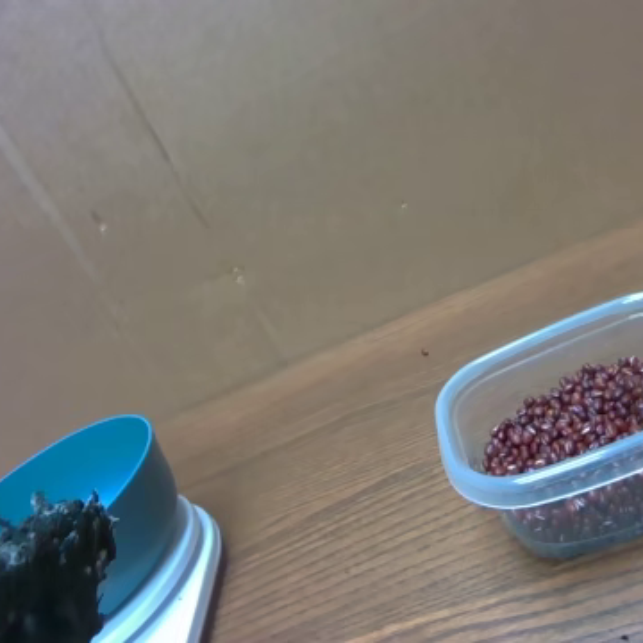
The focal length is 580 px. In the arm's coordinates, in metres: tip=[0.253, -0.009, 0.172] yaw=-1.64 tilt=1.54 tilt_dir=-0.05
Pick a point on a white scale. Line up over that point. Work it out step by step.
White scale: pixel (161, 615)
Spot straight below the gripper: below the image
Error right in the image ≈ -0.227 m
Error up in the image ≈ 0.158 m
Image right, in the arm's axes = (cos(yaw), sin(yaw)) = (cos(-1.64), sin(-1.64)) = (-0.069, -0.998)
Image up, in the arm's axes = (-sin(yaw), cos(yaw)) = (0.998, -0.069)
Move = error right × image right + error up × image up = -0.227 × (-0.069, -0.998) + 0.158 × (0.998, -0.069) = (0.173, 0.216) m
New position = tip + move = (0.253, -0.009) + (0.173, 0.216) = (0.426, 0.207) m
Length of the move = √(0.173² + 0.216²) = 0.277 m
Lined up to begin with (within 0.02 m)? 0.277 ≥ 0.02, so no
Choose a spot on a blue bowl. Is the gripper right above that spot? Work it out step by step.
Blue bowl: pixel (109, 461)
Spot straight below the gripper: below the image
Error right in the image ≈ -0.287 m
Error up in the image ≈ 0.267 m
Image right, in the arm's axes = (cos(yaw), sin(yaw)) = (cos(-1.64), sin(-1.64)) = (-0.069, -0.998)
Image up, in the arm's axes = (-sin(yaw), cos(yaw)) = (0.998, -0.069)
Move = error right × image right + error up × image up = -0.287 × (-0.069, -0.998) + 0.267 × (0.998, -0.069) = (0.286, 0.268) m
New position = tip + move = (0.253, -0.009) + (0.286, 0.268) = (0.539, 0.259) m
Length of the move = √(0.286² + 0.268²) = 0.392 m
Lined up (within 0.02 m)? 0.392 ≥ 0.02, so no
